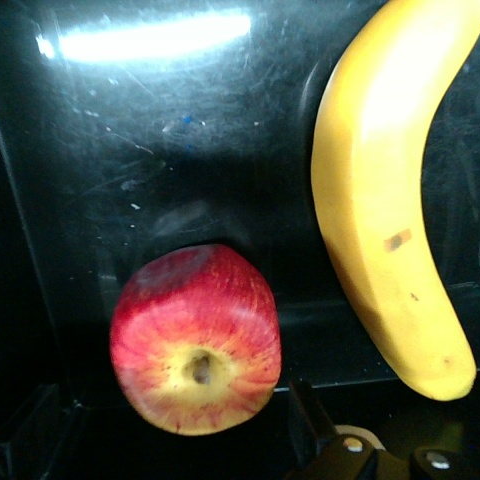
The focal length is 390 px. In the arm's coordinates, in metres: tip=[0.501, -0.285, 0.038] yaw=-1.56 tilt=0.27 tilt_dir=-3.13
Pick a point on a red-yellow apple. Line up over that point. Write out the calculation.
Red-yellow apple: at (196, 340)
Going straight down, the gripper lands at: (176, 390)
Offset right in the image ~ 0.009 m
Offset up in the image ~ 0.038 m
Image right, in the arm's axes = (cos(yaw), sin(yaw)) = (cos(-1.56), sin(-1.56)) = (0.011, -1.000)
Image up, in the arm's axes = (-sin(yaw), cos(yaw)) = (1.000, 0.011)
Move = offset right * image right + offset up * image up = 0.009 * (0.011, -1.000) + 0.038 * (1.000, 0.011) = (0.038, -0.009) m
Goal = tip + move = (0.501, -0.285) + (0.038, -0.009) = (0.539, -0.294) m
Length of the move = sqrt(0.038**2 + (-0.009)**2) = 0.039 m
Lined up already (within 0.02 m)? 0.039 >= 0.02, so no
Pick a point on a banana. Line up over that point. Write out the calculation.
Banana: at (384, 200)
Going straight down, the gripper lands at: (176, 390)
Offset right in the image ~ 0.082 m
Offset up in the image ~ 0.079 m
Image right, in the arm's axes = (cos(yaw), sin(yaw)) = (cos(-1.56), sin(-1.56)) = (0.011, -1.000)
Image up, in the arm's axes = (-sin(yaw), cos(yaw)) = (1.000, 0.011)
Move = offset right * image right + offset up * image up = 0.082 * (0.011, -1.000) + 0.079 * (1.000, 0.011) = (0.080, -0.081) m
Goal = tip + move = (0.501, -0.285) + (0.080, -0.081) = (0.581, -0.366) m
Length of the move = sqrt(0.080**2 + (-0.081)**2) = 0.114 m
Lined up already (within 0.02 m)? 0.114 >= 0.02, so no
